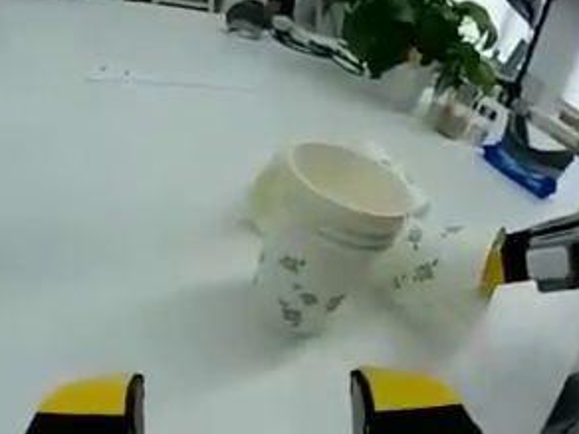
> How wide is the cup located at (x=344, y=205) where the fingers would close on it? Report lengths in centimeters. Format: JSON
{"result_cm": 6}
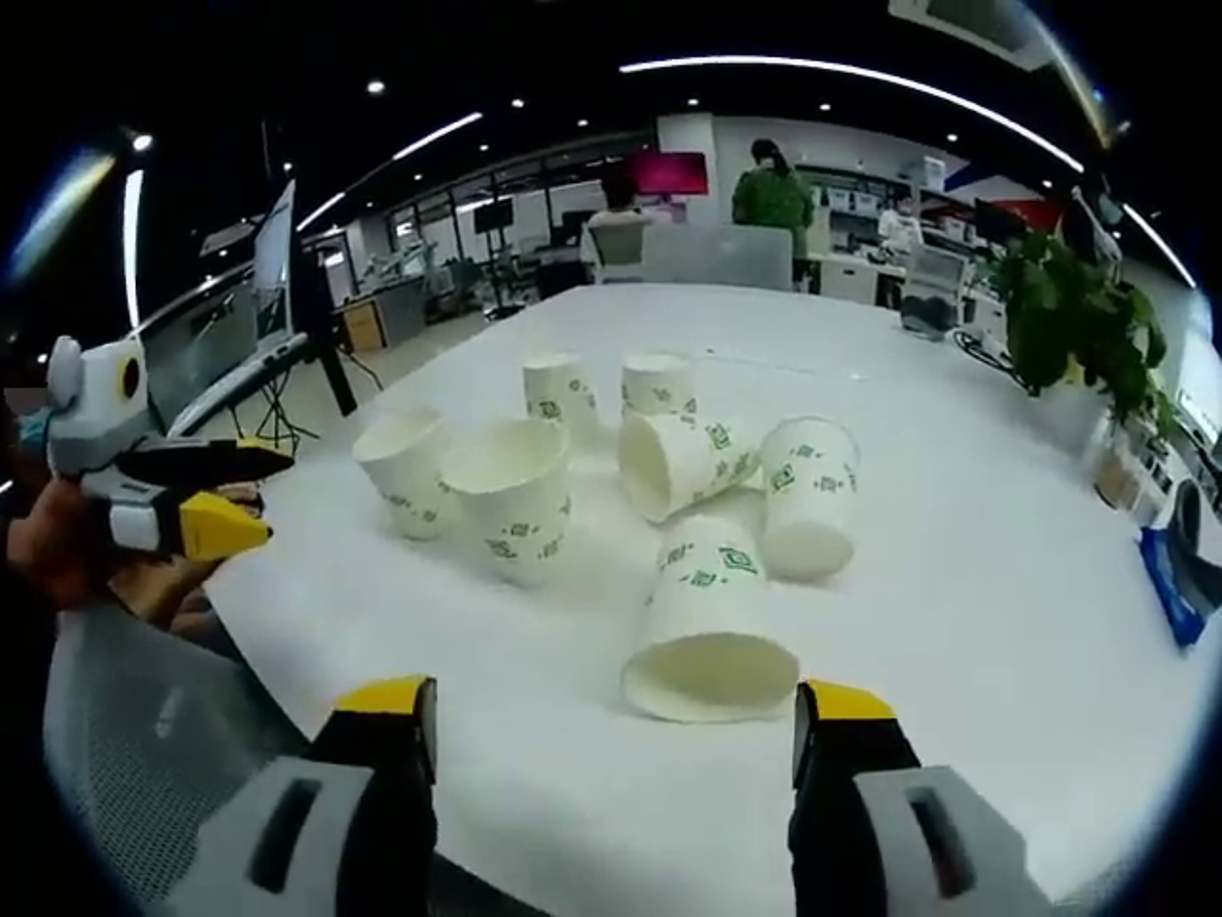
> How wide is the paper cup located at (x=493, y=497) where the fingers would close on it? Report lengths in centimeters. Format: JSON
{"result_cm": 6}
